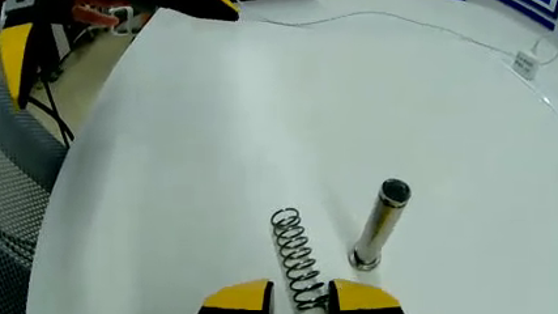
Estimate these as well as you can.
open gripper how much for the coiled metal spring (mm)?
17 mm
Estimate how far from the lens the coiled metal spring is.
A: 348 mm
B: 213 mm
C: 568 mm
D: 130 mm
D
